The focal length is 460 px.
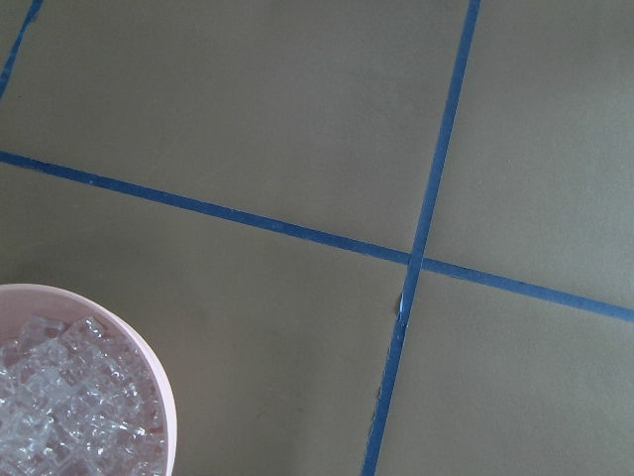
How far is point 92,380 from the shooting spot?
32.5cm

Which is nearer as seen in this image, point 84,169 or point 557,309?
point 557,309

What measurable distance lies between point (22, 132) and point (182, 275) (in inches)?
7.85

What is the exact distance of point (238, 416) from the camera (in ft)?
1.20

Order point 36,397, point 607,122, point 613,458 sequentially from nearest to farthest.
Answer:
point 36,397, point 613,458, point 607,122

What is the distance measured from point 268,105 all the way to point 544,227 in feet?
0.86

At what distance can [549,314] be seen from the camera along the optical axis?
0.38 metres

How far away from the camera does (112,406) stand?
0.32 meters

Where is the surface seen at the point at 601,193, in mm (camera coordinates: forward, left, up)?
(394, -245, 37)

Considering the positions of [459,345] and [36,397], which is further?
[459,345]

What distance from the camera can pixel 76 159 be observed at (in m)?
0.41

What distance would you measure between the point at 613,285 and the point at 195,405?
1.171ft

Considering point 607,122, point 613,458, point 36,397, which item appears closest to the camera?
point 36,397

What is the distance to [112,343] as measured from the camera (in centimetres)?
33.3

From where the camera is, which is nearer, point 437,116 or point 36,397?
point 36,397

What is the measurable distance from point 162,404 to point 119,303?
0.14m

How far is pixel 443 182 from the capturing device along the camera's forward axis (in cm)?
39.8

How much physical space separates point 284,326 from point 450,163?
20.0 cm

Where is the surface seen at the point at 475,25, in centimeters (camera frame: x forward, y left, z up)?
(42.5, -14.7, 19.6)

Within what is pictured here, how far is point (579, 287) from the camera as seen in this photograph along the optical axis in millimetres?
380

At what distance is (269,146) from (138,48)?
158mm

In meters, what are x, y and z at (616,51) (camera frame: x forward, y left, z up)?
(0.418, -0.274, 0.170)

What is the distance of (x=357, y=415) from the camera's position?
364 mm
